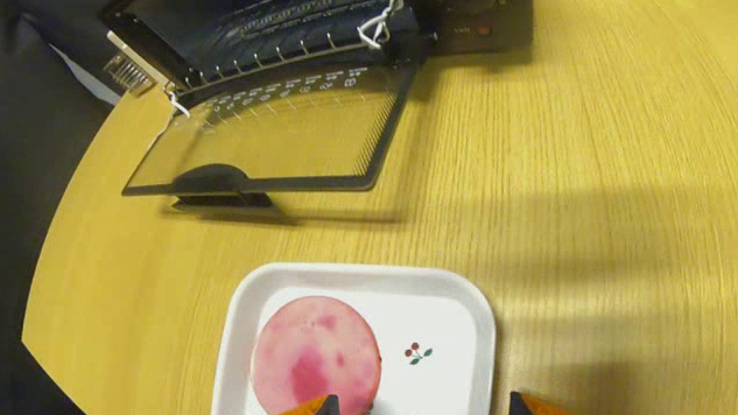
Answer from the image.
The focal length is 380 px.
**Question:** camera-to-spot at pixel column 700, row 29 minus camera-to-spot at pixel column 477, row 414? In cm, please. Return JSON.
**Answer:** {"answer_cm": 4.1}

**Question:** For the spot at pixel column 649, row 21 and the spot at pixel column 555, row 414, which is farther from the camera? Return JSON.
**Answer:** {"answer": "spot at pixel column 649, row 21"}

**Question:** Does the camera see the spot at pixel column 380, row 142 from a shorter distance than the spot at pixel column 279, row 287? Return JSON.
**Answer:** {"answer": true}

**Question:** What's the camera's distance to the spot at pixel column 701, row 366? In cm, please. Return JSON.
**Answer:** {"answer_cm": 11.1}

